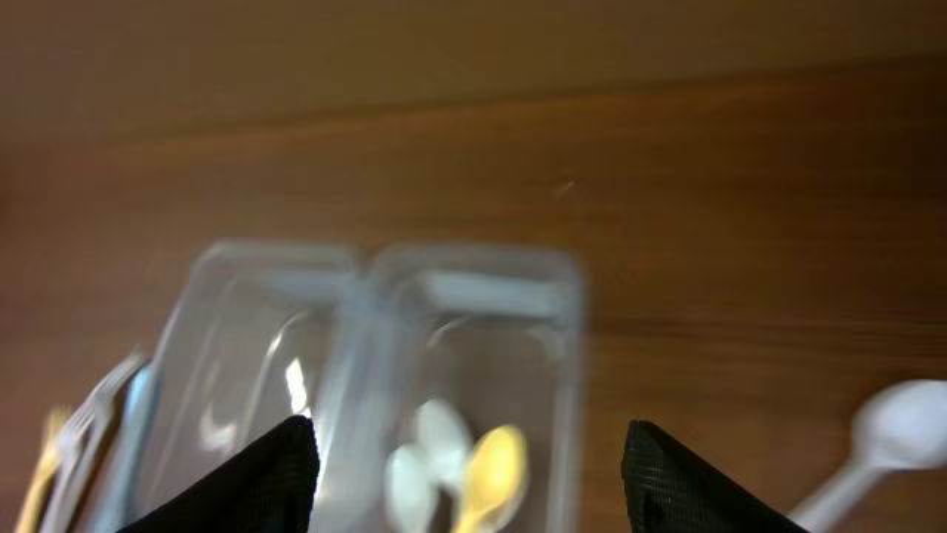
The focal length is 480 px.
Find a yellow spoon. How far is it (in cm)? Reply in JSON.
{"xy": [494, 480], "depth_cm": 30.2}
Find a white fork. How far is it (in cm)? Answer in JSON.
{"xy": [93, 415], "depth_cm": 41.1}
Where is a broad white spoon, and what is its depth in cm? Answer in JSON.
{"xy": [898, 438], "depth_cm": 28.4}
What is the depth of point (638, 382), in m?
0.332
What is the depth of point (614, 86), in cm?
44.1
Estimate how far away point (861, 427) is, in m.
0.292
